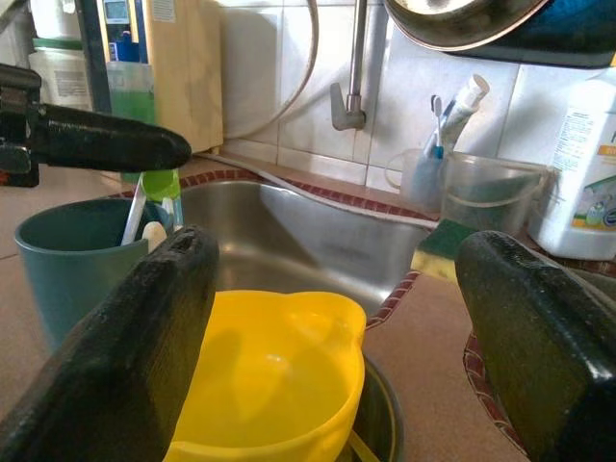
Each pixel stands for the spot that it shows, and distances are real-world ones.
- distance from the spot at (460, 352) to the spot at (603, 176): 0.273 metres.
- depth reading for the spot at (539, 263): 0.077 metres.
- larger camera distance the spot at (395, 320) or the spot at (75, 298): The spot at (395, 320).
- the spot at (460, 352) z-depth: 0.285 metres.
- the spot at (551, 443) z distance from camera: 0.065 metres.
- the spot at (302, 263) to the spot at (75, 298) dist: 0.484 metres.
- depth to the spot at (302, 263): 0.672 metres.
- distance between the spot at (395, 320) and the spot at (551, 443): 0.257 metres.
